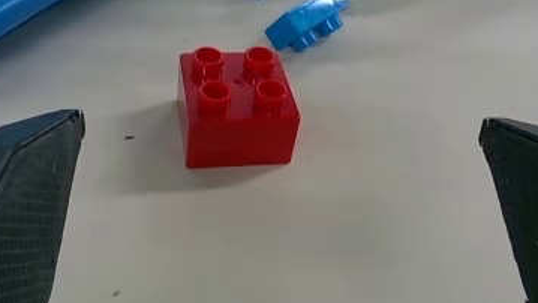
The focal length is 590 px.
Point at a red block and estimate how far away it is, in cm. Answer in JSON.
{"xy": [237, 105], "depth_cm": 16.8}
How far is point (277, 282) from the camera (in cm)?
14.6
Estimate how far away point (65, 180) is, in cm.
9.3
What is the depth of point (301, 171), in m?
0.18
